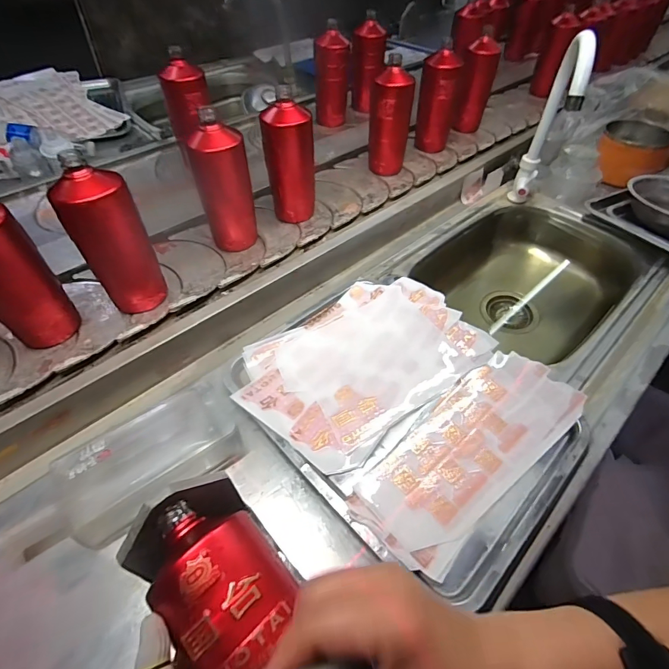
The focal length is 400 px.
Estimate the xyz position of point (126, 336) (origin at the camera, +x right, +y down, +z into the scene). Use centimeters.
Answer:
(-28.3, 0.2, 56.1)

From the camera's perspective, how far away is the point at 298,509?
1.414 feet

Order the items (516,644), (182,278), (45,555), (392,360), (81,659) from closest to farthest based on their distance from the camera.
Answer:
1. (516,644)
2. (81,659)
3. (45,555)
4. (392,360)
5. (182,278)

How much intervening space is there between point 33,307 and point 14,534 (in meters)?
0.263

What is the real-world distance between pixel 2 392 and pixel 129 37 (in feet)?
3.882

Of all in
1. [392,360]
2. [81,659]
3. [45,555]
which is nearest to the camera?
[81,659]

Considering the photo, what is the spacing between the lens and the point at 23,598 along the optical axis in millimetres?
402

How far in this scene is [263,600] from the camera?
0.893 feet

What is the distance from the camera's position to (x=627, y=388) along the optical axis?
0.519m

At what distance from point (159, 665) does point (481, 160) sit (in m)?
0.972

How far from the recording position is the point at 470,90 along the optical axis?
3.041 feet

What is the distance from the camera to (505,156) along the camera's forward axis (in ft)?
2.945

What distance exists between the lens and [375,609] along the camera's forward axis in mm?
205

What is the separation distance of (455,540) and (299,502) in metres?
0.162

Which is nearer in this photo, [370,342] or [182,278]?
[370,342]

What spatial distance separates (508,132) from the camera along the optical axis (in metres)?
0.993

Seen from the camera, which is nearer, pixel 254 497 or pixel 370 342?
pixel 254 497

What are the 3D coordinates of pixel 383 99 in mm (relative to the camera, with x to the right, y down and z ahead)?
(95, -450, 744)

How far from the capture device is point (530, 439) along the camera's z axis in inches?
18.58

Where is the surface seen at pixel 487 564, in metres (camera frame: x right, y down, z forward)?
(0.144, 0.214, 0.379)

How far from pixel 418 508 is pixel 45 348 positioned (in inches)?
20.62

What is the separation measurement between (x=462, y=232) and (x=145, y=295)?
0.570m
